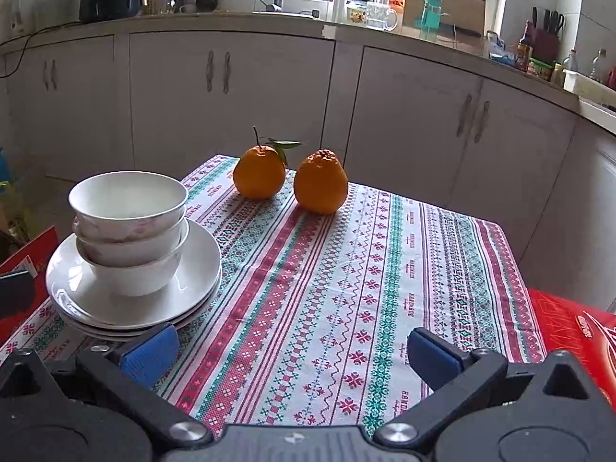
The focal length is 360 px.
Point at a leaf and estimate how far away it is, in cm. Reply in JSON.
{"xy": [285, 144], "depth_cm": 50.1}
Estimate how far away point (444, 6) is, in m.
1.135
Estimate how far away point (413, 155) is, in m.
1.106
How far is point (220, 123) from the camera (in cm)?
118.8
